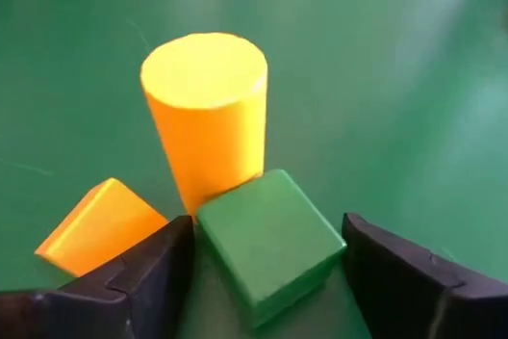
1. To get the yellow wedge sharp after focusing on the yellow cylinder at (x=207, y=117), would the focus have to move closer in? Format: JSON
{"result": "no"}
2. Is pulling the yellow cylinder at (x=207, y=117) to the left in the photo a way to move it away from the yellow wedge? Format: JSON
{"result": "no"}
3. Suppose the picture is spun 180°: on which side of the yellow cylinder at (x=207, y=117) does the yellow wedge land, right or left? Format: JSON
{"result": "right"}
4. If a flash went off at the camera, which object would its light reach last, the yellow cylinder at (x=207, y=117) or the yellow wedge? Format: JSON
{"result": "the yellow wedge"}
